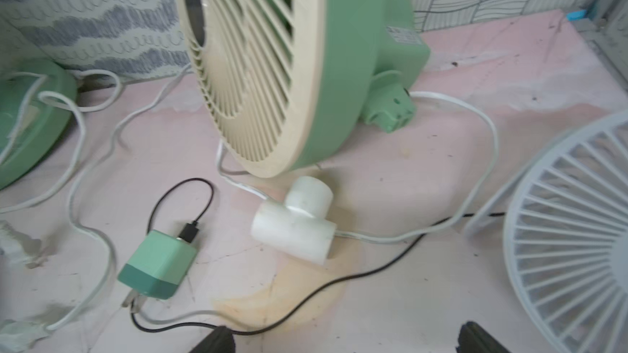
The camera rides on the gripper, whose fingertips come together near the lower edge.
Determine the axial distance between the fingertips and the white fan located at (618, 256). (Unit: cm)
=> Estimated 3.1 centimetres.
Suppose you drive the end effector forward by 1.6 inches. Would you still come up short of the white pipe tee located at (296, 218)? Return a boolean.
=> true
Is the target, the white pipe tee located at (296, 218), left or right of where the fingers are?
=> My answer: left.
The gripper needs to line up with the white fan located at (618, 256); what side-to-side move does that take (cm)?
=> About 13.1 centimetres right, I think.
